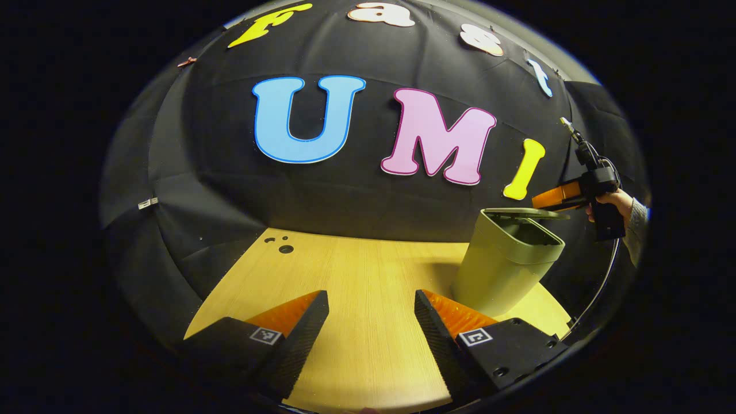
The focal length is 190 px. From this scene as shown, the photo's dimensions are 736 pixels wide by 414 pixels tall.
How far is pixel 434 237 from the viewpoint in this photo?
27.93 inches

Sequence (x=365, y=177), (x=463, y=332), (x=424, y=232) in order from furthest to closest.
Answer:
(x=424, y=232) → (x=365, y=177) → (x=463, y=332)

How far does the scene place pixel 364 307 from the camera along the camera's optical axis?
403mm

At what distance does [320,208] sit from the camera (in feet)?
1.968

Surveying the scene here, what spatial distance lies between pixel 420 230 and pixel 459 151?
1.169 ft

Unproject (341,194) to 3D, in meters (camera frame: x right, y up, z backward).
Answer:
(-0.089, 0.058, -0.571)

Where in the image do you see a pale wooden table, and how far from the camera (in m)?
(356,276), 0.518 m

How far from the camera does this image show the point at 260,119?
386mm

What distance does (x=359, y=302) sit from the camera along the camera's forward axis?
1.381ft

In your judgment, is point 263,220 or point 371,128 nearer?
point 371,128

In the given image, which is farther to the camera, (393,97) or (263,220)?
(263,220)

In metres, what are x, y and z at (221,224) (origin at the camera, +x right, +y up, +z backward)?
(-0.600, -0.062, -0.567)

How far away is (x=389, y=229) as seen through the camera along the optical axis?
26.40 inches

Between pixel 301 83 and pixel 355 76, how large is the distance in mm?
144

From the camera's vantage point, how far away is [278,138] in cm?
42.9

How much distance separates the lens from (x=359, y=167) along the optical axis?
1.704 feet

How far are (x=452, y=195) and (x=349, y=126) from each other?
1.382ft

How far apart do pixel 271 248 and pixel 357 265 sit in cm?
32.0
